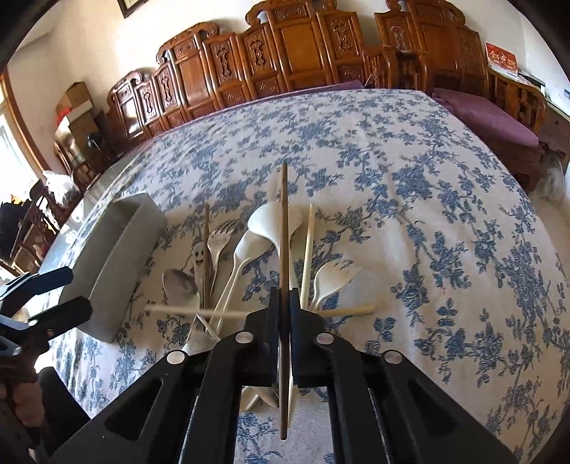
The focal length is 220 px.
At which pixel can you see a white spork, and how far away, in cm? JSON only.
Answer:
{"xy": [333, 277], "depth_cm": 15.9}

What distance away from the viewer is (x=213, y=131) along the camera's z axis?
0.510m

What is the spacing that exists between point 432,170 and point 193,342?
0.321m

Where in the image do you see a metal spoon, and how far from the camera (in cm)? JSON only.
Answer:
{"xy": [180, 286], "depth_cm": 20.2}

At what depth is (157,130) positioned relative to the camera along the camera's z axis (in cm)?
132.9

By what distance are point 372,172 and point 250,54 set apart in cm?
123.5

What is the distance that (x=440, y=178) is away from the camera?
0.212m

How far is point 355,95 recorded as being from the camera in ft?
1.524

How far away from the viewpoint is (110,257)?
0.192 meters

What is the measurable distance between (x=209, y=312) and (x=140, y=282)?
0.123 metres

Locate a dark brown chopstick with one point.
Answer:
[284,214]

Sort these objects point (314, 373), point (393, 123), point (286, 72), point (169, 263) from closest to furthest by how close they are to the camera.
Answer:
1. point (314, 373)
2. point (169, 263)
3. point (393, 123)
4. point (286, 72)

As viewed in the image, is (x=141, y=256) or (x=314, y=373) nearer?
(x=314, y=373)

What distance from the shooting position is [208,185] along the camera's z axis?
322 mm

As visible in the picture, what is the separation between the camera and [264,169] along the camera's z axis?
12.06 inches

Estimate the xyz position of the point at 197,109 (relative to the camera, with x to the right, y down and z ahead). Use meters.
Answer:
(-0.574, -0.874, 1.191)

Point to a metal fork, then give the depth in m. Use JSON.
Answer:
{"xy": [219, 236], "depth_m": 0.227}

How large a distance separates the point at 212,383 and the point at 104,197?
728 mm

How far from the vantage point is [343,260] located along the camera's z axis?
0.594 feet

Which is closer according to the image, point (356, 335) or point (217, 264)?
point (356, 335)

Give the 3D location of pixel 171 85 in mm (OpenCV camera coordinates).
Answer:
(-782, -1077, 1090)
